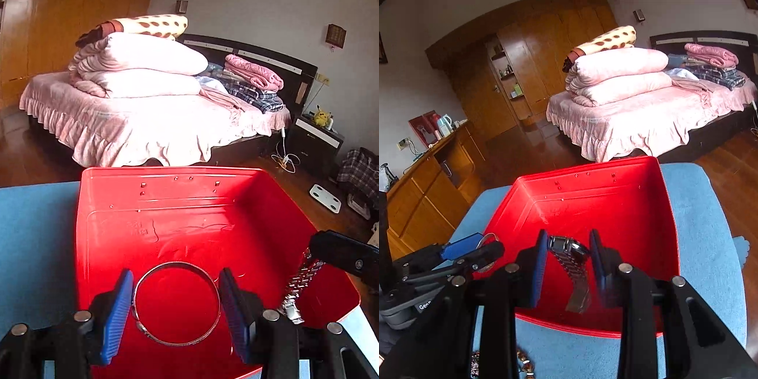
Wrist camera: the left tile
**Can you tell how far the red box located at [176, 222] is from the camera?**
28.7 centimeters

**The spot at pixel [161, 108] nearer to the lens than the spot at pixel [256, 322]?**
no

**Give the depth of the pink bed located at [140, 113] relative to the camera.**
82.4 centimeters

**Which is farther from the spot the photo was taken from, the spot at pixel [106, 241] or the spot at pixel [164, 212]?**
the spot at pixel [164, 212]

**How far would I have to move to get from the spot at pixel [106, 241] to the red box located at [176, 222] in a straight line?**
9.3 centimeters

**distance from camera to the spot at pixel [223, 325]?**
18.2 centimeters

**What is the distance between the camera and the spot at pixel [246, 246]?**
28.1 centimeters

